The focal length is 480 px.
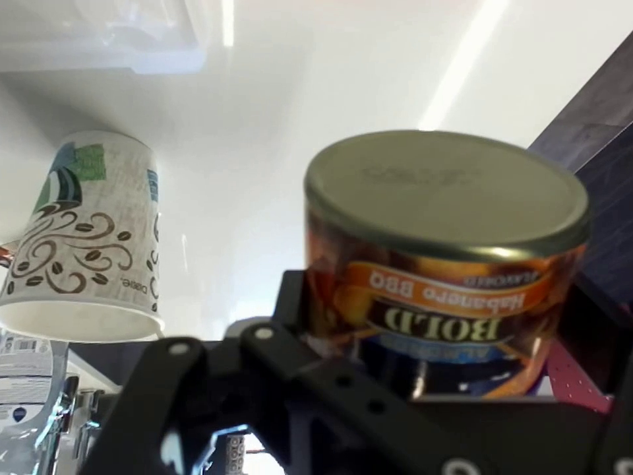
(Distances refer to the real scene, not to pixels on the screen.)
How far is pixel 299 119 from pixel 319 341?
0.191 meters

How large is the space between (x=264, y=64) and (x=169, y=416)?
0.209 metres

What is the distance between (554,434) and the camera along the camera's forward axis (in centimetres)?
8.5

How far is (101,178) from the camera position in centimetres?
28.4

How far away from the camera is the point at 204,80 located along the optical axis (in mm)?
267

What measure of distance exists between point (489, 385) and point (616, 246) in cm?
227.8

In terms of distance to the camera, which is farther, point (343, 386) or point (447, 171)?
point (447, 171)

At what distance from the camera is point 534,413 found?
90mm

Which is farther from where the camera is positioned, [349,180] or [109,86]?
[109,86]

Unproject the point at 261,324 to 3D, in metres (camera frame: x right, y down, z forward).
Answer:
(-0.014, 0.022, 0.122)

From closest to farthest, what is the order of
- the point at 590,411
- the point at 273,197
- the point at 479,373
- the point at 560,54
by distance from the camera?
the point at 590,411 → the point at 479,373 → the point at 560,54 → the point at 273,197

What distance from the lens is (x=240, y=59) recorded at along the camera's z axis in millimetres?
255

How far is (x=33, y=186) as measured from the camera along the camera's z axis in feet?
1.156

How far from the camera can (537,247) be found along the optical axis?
102mm

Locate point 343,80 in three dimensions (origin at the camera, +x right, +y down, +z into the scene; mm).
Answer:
(15, -87, 270)

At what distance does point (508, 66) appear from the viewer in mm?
264

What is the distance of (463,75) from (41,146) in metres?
0.261

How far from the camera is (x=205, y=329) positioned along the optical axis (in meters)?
0.688

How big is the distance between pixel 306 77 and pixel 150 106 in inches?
3.64

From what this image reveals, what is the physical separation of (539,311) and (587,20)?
19.6 cm

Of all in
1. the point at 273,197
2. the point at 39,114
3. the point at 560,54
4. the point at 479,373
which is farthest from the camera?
the point at 273,197

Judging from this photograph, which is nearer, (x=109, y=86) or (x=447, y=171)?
(x=447, y=171)

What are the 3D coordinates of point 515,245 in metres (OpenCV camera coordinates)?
(0.042, 0.002, 0.101)
